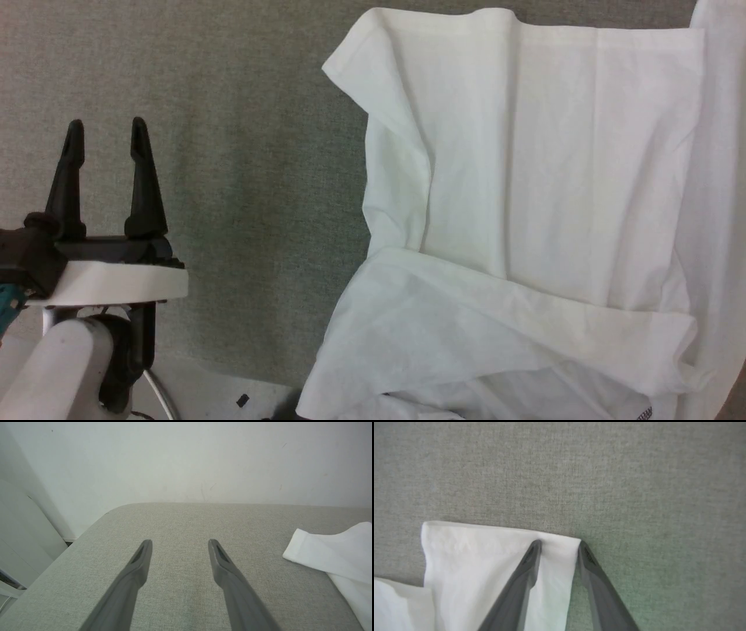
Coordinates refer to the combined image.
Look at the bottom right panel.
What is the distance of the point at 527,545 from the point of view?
95 mm

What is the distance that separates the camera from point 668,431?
0.079 metres

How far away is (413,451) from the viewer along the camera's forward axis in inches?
3.76

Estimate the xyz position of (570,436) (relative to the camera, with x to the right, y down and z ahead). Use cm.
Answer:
(0.6, -5.2, 8.3)

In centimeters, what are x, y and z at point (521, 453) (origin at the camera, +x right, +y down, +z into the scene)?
(-2.4, -4.5, 8.8)

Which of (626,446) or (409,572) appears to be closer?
(626,446)

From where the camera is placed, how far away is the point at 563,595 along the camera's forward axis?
0.095 meters

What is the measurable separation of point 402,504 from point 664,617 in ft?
0.661

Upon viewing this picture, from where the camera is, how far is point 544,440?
0.280ft

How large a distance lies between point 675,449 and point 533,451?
8.3cm

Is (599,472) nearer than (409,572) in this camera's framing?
Yes

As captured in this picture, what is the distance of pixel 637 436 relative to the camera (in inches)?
3.11

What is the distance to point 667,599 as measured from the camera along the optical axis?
9.0 centimetres

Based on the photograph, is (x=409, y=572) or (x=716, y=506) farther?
(x=409, y=572)

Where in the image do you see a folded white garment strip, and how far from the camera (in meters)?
(476, 552), 0.098 meters

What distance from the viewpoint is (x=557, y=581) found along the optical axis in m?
0.097

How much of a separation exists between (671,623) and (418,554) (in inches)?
7.28

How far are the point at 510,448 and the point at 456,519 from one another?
0.060 metres
